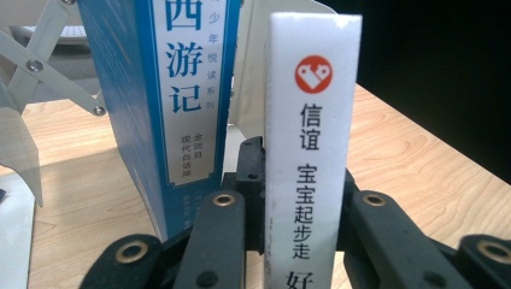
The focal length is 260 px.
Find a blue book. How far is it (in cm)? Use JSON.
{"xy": [162, 41], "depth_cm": 7.3}
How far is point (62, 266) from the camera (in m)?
0.187
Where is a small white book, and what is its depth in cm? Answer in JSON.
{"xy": [315, 39], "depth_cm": 5.3}
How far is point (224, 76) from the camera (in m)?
0.088
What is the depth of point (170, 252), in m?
0.066
